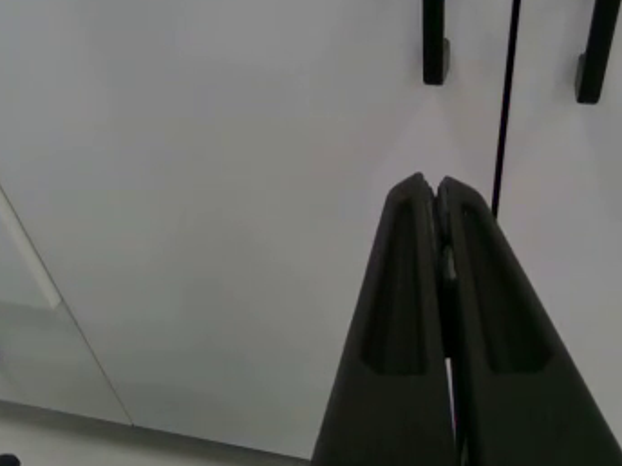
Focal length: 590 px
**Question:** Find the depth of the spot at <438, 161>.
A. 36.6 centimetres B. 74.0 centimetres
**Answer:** A. 36.6 centimetres

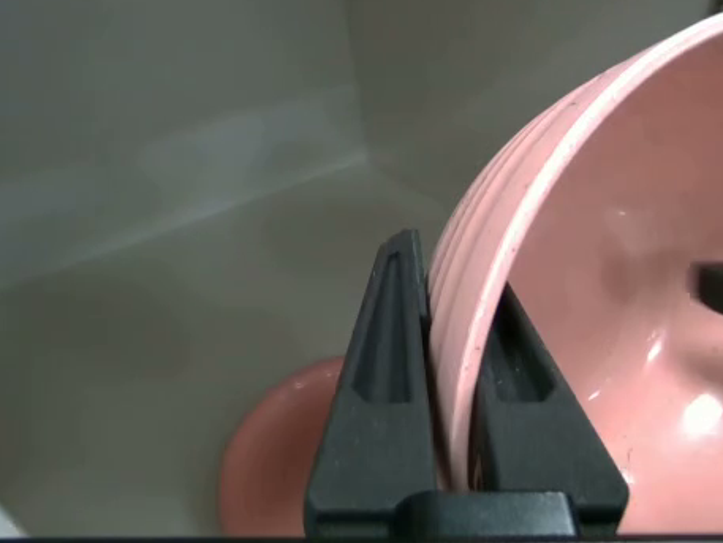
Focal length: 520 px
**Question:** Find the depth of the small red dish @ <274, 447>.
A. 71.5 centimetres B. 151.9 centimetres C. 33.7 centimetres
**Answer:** C. 33.7 centimetres

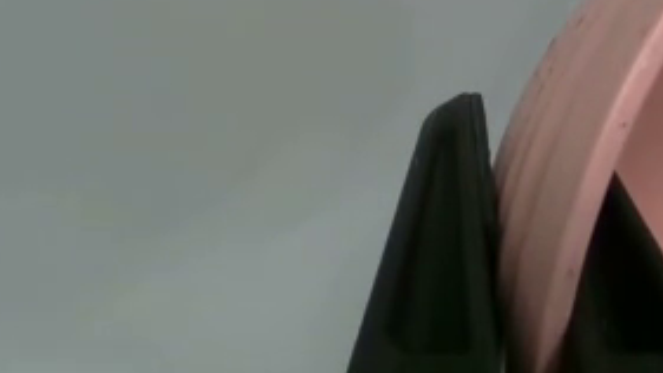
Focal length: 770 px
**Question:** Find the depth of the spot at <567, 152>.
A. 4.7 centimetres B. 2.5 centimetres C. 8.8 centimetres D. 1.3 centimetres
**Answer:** C. 8.8 centimetres

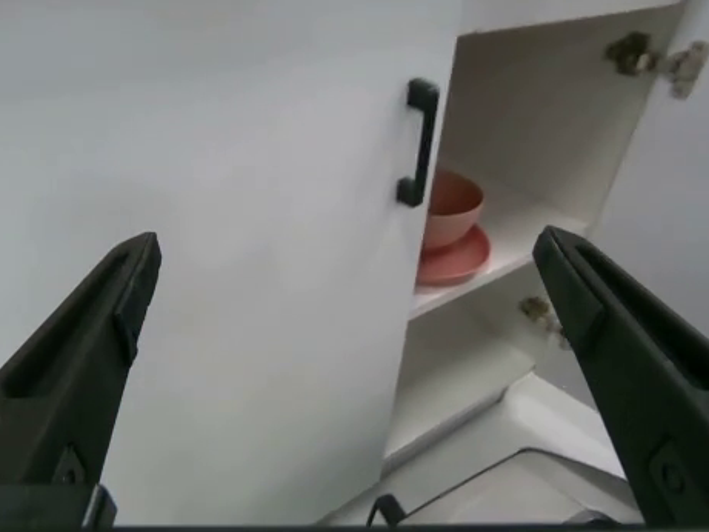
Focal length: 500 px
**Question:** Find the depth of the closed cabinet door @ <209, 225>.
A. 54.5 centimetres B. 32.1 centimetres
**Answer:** B. 32.1 centimetres

